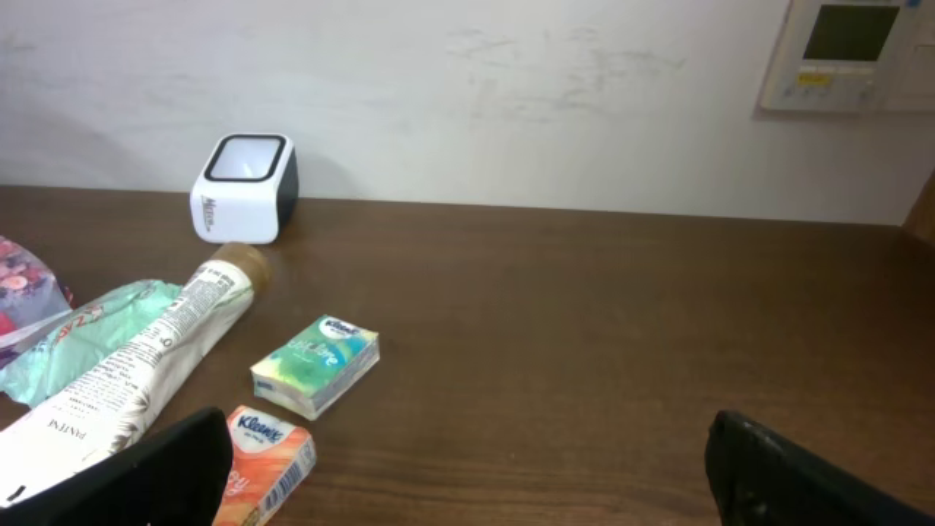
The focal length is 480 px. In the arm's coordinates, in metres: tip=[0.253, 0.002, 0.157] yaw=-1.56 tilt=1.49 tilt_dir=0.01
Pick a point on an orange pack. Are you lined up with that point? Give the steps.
Orange pack: pixel (256, 453)
Spot straight below the gripper: below the picture
Gap right in the picture: about -0.111 m
Gap up in the picture: about 0.106 m
Picture right, in the arm's axes = (cos(yaw), sin(yaw)) = (cos(-1.56), sin(-1.56)) = (0.011, -1.000)
Picture up, in the arm's axes = (-sin(yaw), cos(yaw)) = (1.000, 0.011)
Move = gap right * picture right + gap up * picture up = -0.111 * (0.011, -1.000) + 0.106 * (1.000, 0.011) = (0.105, 0.112) m
Target = tip + move = (0.253, 0.002) + (0.105, 0.112) = (0.358, 0.114) m
Length of the move = sqrt(0.105^2 + 0.112^2) = 0.154 m
Lined up (within 0.02 m)? 0.154 >= 0.02, so no
